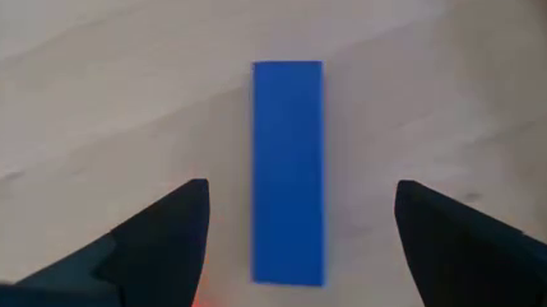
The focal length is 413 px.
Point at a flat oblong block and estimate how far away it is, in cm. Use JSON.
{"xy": [288, 172], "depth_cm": 12.6}
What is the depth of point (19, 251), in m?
0.145
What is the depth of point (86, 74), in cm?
14.5
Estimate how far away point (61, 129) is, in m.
0.145
